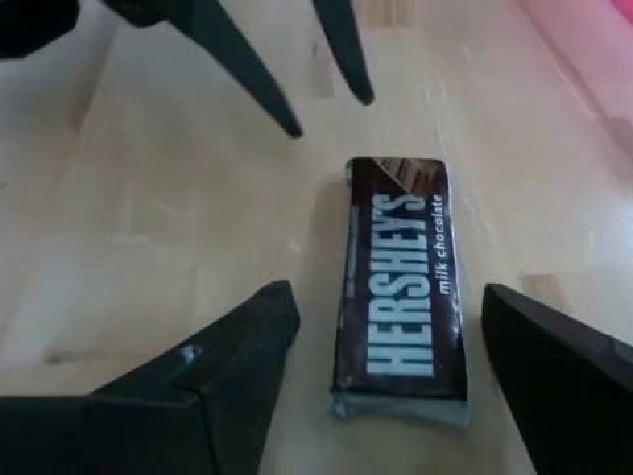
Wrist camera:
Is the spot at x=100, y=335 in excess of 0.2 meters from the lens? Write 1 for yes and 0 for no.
0
